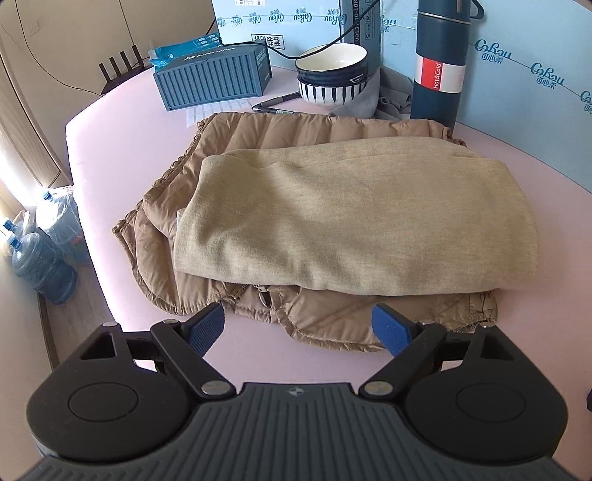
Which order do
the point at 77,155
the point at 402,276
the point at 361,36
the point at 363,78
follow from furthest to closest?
the point at 77,155 > the point at 361,36 > the point at 363,78 > the point at 402,276

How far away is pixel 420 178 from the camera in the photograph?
0.710 ft

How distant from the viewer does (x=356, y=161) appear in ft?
0.791

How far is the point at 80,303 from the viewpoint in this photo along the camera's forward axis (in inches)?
41.24

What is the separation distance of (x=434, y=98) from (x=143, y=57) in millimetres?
1952

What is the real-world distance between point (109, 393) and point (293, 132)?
29.4 centimetres

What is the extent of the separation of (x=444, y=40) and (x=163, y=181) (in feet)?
1.136

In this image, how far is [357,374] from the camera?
18.1 centimetres

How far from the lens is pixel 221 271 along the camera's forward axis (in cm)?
20.4

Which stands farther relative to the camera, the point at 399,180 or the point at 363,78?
the point at 363,78

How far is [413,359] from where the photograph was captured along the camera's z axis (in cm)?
7.1

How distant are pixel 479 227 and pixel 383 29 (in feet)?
1.122

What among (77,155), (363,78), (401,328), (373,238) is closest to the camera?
(401,328)

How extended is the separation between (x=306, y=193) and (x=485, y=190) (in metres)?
0.158

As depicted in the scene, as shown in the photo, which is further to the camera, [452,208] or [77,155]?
[77,155]

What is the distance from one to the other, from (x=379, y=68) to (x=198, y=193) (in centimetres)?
35.0

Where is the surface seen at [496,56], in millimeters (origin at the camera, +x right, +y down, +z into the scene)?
(272, -251, 239)

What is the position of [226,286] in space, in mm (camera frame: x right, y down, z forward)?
(-57, 37, 215)

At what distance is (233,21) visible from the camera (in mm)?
547

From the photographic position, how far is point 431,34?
0.221 m

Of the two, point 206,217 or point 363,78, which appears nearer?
point 206,217

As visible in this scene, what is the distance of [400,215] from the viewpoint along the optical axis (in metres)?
0.204

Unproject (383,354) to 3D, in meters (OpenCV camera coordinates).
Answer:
(0.064, 0.084, 0.186)
